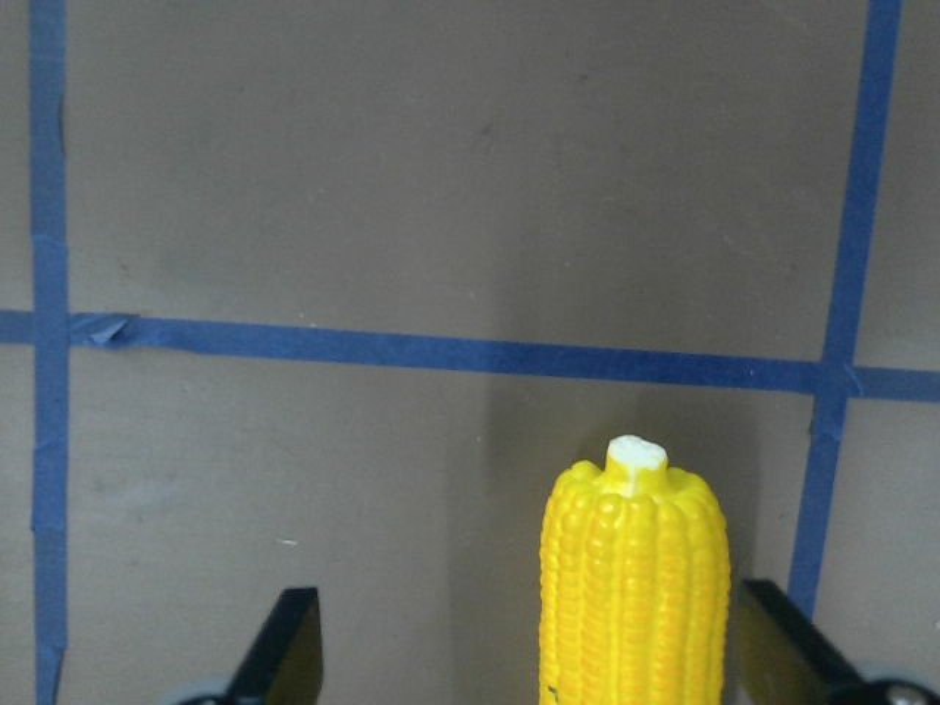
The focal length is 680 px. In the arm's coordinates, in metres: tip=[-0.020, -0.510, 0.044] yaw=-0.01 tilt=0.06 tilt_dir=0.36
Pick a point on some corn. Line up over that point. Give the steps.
Corn: at (635, 542)
Going straight down, the gripper lands at: (504, 526)
Gap right in the image ≈ 0.029 m
Gap up in the image ≈ 0.011 m, ignoring height (the point only appears below the landing spot because of the viewpoint)
Image right, in the arm's axes = (cos(yaw), sin(yaw)) = (cos(-0.01), sin(-0.01)) = (1.000, -0.010)
Image up, in the arm's axes = (-sin(yaw), cos(yaw)) = (0.010, 1.000)
Move = gap right × image right + gap up × image up = 0.029 × (1.000, -0.010) + 0.011 × (0.010, 1.000) = (0.029, 0.011) m
Goal = tip + move = (-0.020, -0.510) + (0.029, 0.011) = (0.009, -0.499) m
Distance to move = √(0.029² + 0.011²) = 0.031 m
Lined up to begin with (within 0.02 m)? 0.031 ≥ 0.02, so no
